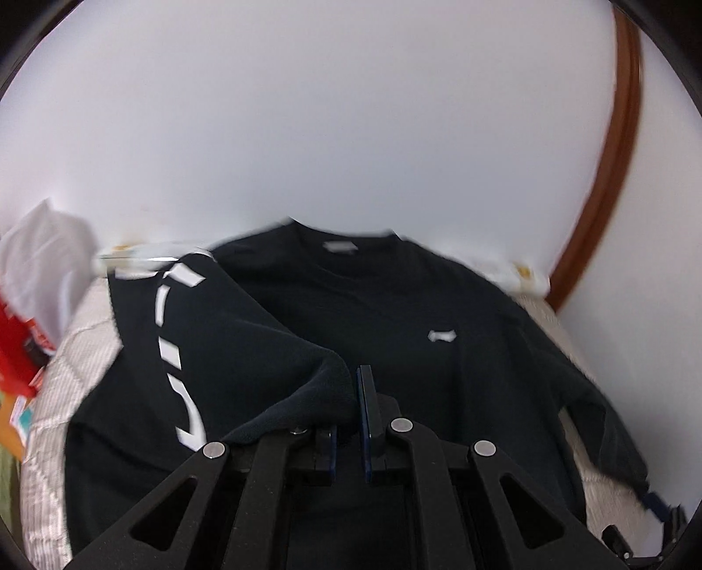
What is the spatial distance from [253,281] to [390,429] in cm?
29.4

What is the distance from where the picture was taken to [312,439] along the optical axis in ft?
0.23

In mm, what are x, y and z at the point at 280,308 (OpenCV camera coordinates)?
(-75, 5, 302)

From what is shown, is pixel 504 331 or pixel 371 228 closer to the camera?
pixel 504 331

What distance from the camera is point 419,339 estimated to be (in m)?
0.30

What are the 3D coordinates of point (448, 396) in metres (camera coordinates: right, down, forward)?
(0.102, 0.094, 0.246)

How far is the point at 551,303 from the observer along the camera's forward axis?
55.0 cm

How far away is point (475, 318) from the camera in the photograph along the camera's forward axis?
0.33 m

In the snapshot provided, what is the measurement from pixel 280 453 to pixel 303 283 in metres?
0.30

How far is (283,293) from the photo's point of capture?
0.32 meters

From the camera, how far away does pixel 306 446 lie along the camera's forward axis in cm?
6.8

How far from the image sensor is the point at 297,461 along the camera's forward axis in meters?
0.06

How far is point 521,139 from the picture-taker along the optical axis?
0.33 m

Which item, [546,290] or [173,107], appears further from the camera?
[546,290]

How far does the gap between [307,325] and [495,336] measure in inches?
9.33

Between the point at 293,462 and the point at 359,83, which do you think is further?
the point at 359,83

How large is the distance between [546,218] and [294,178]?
1.647ft

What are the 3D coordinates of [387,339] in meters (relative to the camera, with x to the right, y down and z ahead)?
(0.045, 0.040, 0.293)

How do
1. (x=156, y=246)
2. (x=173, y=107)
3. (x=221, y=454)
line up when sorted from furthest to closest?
(x=156, y=246)
(x=173, y=107)
(x=221, y=454)

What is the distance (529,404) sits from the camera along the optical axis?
23.6cm

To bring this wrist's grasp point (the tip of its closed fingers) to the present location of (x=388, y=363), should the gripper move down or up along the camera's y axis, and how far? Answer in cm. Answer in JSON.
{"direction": "down", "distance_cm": 2.7}

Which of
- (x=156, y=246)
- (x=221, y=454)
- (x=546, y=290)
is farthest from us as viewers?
(x=546, y=290)

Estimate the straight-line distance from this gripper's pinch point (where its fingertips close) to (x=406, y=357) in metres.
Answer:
0.16

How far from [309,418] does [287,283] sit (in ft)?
0.93

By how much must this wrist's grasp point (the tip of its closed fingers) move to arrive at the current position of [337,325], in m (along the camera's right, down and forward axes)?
(-0.010, -0.010, 0.169)

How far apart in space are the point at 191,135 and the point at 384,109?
0.876 ft

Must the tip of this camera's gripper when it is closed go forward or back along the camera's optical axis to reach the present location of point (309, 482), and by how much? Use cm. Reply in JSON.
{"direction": "back", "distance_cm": 6.9}
